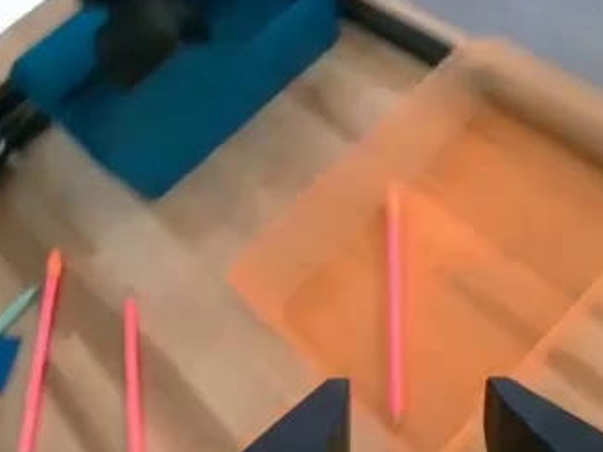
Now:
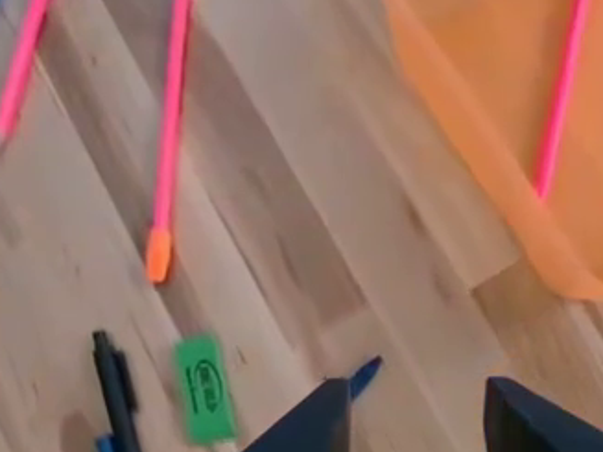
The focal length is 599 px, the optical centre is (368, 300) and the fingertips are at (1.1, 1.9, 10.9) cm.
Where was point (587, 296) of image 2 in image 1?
out of view
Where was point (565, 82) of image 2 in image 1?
[392, 307]
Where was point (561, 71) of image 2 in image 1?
[389, 298]
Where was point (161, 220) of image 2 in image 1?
out of view
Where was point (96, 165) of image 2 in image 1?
out of view
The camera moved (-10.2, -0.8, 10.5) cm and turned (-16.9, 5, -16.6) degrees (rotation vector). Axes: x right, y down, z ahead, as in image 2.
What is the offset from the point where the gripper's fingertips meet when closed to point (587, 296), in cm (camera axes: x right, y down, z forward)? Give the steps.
Same point in image 1: out of view, so can't triangulate
Depth by eye ~ 26.0 cm
Right of the camera = (x - centre x) * depth / focal length = (587 - 368) * 26.0 / 599 = 9.5 cm
Down from the camera = (y - centre y) * depth / focal length = (296 - 300) * 26.0 / 599 = -0.2 cm
Offset = (right, down, depth) - fingertips = (9.5, -0.2, 26.0) - (1.1, 1.9, 10.9) = (8.4, -2.1, 15.1) cm
Is that point where the fingertips would close? no
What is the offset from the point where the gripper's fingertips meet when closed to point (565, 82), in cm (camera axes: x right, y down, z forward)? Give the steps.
Same point in image 1: (392, 307)
Lens distortion: small
Corrected for the turn = (392, 307) rotated by (16.9, -5, 16.6) degrees = (363, 127)
Parallax in x = 363 - 565 = -202 px
Pixels from centre = 363 - 368 = -5 px
Depth = (focal length * move right - pixels from centre * move ahead) / parallax = (599 * (-10.2) - (-5) * 10.5) / (-202) = (-6109.8 - (-52.5)) / (-202) = -6057.3 / (-202) = 30.0 cm
Right of the camera = (x - centre x) * depth / focal length = (565 - 368) * 30.0 / 599 = 9.9 cm
Down from the camera = (y - centre y) * depth / focal length = (82 - 300) * 30.0 / 599 = -10.9 cm
Offset = (right, down, depth) - fingertips = (9.9, -10.9, 30.0) - (1.1, 1.9, 10.9) = (8.8, -12.8, 19.1) cm
Is that point where the fingertips would close? no
